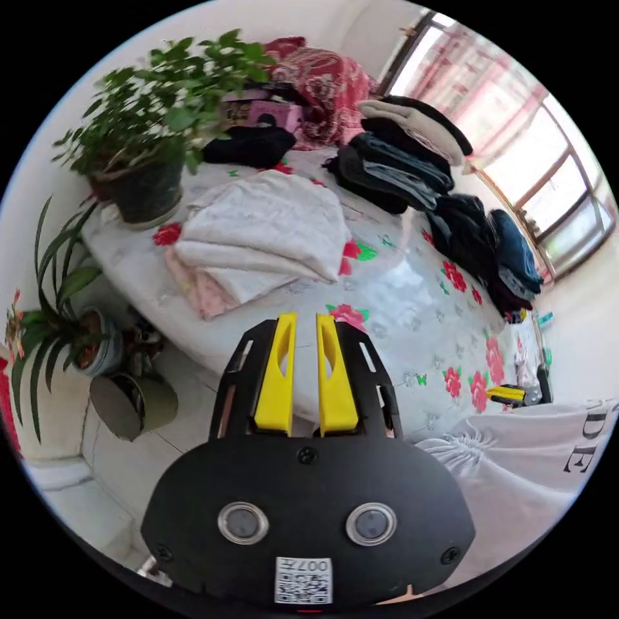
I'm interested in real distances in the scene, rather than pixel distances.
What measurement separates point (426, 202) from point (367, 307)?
522 mm

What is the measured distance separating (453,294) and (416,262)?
0.628ft

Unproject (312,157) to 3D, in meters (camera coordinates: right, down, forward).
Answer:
(0.004, -0.741, 0.661)

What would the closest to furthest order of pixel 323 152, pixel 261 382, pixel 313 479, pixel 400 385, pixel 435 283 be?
1. pixel 313 479
2. pixel 261 382
3. pixel 400 385
4. pixel 435 283
5. pixel 323 152

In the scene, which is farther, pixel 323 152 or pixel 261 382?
pixel 323 152

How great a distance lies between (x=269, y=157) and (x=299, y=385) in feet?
2.32

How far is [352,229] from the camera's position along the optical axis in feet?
1.66

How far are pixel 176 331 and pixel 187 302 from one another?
6.5 centimetres

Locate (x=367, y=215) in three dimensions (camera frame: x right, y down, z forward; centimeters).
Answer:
(19.4, -34.7, 56.2)

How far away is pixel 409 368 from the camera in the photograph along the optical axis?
1.244 feet

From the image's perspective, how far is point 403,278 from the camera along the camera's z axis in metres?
0.49

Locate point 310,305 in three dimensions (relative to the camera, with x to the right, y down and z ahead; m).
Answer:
(-0.002, -0.021, 0.377)

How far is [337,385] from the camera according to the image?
0.07 meters

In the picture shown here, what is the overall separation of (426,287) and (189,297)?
25.05 inches

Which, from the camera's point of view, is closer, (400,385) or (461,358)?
(400,385)

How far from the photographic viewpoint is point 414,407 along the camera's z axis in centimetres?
34.3

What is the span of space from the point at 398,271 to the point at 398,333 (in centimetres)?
20.0

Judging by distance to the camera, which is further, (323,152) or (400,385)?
(323,152)

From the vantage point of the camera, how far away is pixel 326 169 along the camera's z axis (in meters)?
0.62

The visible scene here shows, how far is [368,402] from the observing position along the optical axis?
6.8cm

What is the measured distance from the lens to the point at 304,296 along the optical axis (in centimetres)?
38.1

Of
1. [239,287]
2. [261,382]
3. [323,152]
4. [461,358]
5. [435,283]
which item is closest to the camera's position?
[261,382]

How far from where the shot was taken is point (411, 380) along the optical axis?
36.8cm
